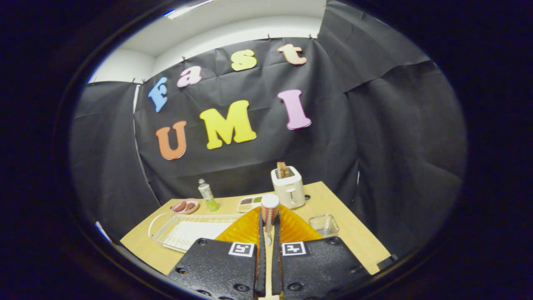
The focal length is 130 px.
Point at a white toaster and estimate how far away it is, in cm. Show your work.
Pixel: (289, 184)
Endpoints: (274, 191), (302, 184)
Apparent size = √((302 − 274)² + (191 − 184)²) = 29 px
True size ≈ 11.9 cm
Distance = focal length × true size ÷ apparent size = 130 × 11.9 ÷ 29 = 53.3 cm
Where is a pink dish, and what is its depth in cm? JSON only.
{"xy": [191, 200], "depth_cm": 73.7}
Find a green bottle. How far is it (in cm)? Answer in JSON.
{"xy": [204, 188], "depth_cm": 59.4}
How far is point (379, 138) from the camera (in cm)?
55.5
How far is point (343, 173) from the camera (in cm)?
82.2
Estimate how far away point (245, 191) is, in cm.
87.1
